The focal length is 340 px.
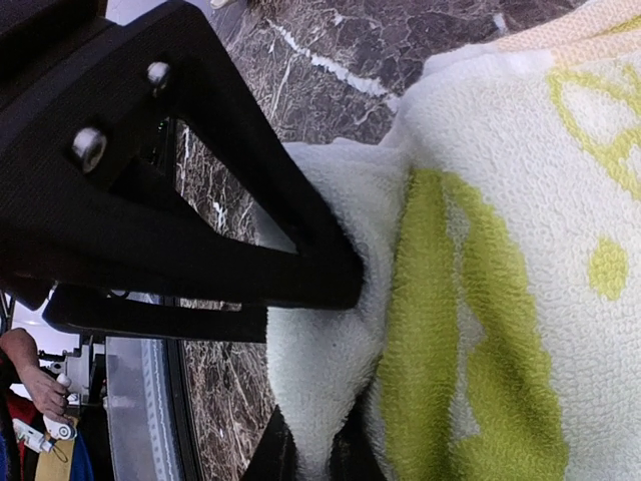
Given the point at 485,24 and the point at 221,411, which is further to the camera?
the point at 221,411

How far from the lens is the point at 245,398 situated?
154 mm

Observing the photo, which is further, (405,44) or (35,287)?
(405,44)

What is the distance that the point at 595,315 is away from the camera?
0.042 meters

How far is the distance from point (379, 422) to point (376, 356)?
1.6 centimetres

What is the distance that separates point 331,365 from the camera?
77mm

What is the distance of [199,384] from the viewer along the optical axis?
0.654ft

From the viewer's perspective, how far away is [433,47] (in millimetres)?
100

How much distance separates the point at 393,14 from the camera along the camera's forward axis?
0.119 metres

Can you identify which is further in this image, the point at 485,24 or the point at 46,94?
the point at 485,24

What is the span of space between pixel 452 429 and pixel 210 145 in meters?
0.082

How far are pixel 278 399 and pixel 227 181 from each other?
0.160 meters

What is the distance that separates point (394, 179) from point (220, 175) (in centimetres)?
16.6

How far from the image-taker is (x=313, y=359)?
0.264 ft

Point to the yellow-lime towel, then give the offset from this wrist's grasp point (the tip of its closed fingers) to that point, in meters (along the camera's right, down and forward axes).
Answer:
[481,301], offset (0.034, -0.040, -0.032)

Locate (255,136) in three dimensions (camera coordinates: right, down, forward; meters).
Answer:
(-0.012, -0.022, 0.069)

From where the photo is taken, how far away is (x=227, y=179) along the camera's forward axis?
8.43 inches

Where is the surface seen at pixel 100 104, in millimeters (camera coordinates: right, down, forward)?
(-33, -22, 44)
